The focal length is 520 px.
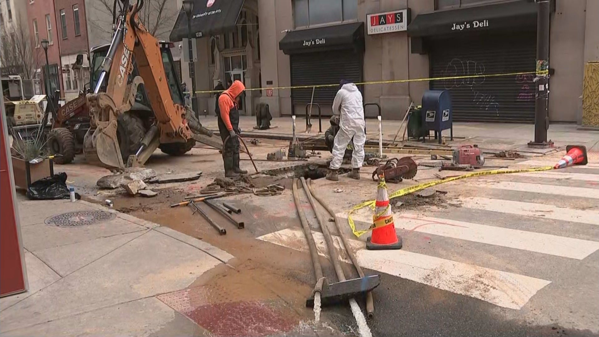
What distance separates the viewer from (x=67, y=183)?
10.8 meters

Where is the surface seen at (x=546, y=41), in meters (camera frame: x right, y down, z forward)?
(5.63, -2.90, 11.84)

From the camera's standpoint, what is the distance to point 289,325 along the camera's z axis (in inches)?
161

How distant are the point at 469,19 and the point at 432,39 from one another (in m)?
1.94

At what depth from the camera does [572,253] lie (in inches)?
210

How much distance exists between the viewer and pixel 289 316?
426 centimetres

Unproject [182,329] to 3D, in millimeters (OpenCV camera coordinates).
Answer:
(-906, 1251, 4035)

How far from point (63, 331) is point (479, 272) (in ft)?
12.0

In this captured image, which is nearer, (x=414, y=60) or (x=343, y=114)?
(x=343, y=114)

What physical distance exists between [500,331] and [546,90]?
9717mm

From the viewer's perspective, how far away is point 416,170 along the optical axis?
9516mm

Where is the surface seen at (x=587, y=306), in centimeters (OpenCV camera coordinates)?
(231, 110, 415)

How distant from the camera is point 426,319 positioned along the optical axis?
13.4 feet

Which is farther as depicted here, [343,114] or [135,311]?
[343,114]

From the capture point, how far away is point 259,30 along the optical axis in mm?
26766

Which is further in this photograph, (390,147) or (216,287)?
(390,147)

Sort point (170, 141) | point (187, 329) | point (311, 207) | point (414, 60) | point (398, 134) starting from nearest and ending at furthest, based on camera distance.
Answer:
point (187, 329) < point (311, 207) < point (170, 141) < point (398, 134) < point (414, 60)

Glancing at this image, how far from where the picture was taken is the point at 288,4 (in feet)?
81.4

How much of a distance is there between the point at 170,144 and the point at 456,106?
11180 millimetres

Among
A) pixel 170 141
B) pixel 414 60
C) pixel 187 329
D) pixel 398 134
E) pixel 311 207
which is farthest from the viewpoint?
pixel 414 60

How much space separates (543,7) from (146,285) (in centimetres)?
1068

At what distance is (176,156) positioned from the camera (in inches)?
559

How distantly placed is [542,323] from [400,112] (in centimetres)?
1737
